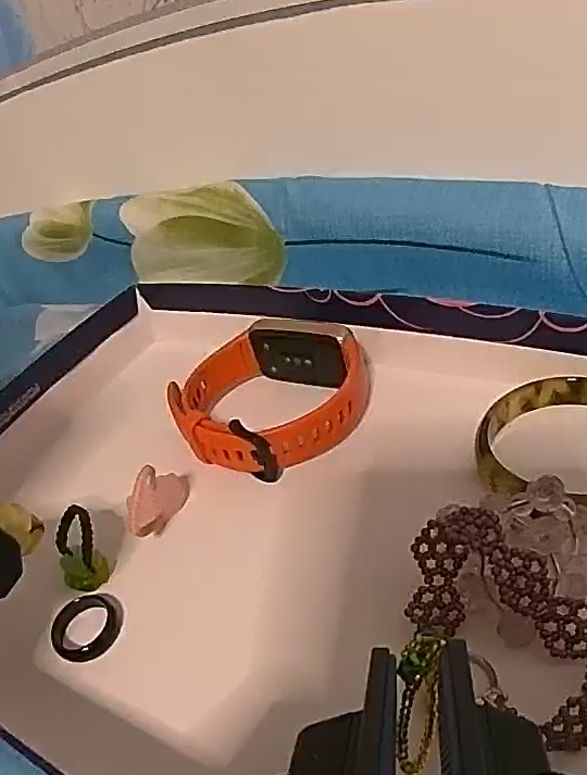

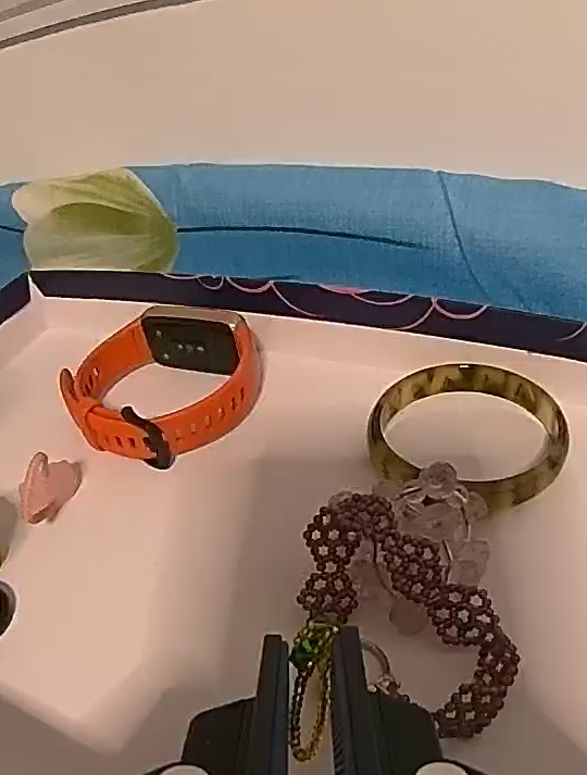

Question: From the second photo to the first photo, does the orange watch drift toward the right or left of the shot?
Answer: right

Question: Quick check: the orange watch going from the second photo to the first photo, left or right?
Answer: right

